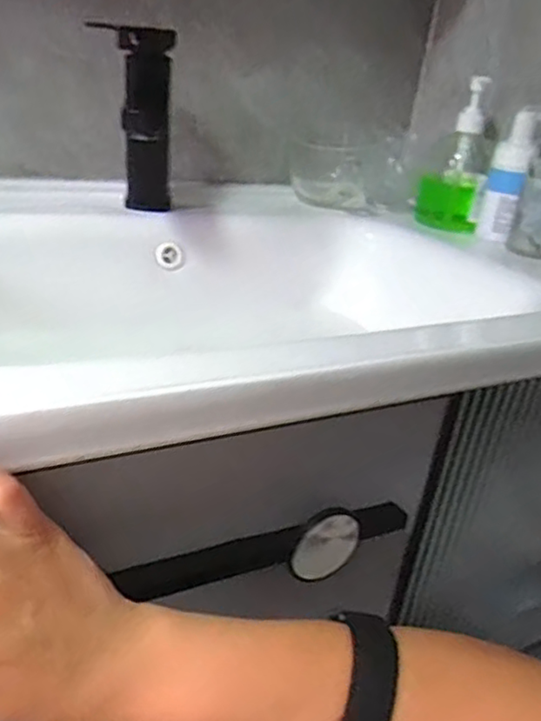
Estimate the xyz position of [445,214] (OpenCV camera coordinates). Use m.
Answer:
(0.212, -0.176, 0.815)

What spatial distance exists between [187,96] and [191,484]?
0.469m

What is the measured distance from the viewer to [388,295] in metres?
0.745

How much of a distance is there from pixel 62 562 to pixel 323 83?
0.699 metres

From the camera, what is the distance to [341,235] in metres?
0.745

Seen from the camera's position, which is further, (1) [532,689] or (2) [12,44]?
(2) [12,44]

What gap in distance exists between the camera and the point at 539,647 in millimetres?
746

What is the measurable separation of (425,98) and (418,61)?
0.150ft

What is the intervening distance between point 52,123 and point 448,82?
49.0 cm

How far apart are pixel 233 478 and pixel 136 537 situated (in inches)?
3.10

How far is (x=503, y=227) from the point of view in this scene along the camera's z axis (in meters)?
0.741

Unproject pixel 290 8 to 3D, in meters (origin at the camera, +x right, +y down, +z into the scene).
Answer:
(0.023, -0.401, 0.776)

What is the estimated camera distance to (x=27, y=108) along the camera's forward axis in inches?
26.29

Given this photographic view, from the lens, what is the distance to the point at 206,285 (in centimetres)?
69.7

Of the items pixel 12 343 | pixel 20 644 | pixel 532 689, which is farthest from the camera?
pixel 12 343

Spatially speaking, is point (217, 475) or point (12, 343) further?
point (12, 343)

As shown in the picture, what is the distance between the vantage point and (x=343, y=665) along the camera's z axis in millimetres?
302

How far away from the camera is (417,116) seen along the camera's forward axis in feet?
2.937

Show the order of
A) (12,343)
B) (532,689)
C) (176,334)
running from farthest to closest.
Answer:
(176,334), (12,343), (532,689)

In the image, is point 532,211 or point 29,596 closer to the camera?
point 29,596

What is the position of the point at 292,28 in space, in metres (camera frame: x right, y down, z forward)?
(0.025, -0.381, 0.781)

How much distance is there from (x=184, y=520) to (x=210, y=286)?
31.3 cm

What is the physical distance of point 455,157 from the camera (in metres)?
0.768
